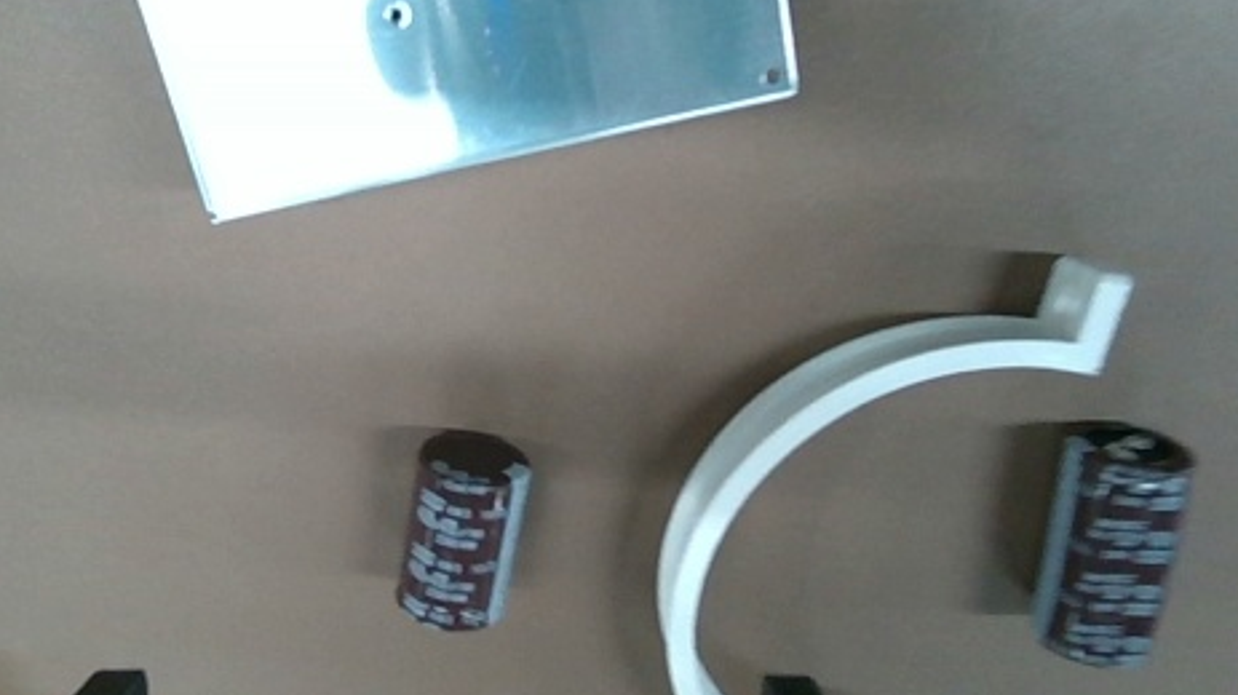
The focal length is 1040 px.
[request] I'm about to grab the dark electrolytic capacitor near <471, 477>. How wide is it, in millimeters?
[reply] 28 mm
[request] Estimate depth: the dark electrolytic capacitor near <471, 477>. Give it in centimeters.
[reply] 26 cm
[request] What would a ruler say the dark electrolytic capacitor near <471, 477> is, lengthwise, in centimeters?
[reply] 5 cm
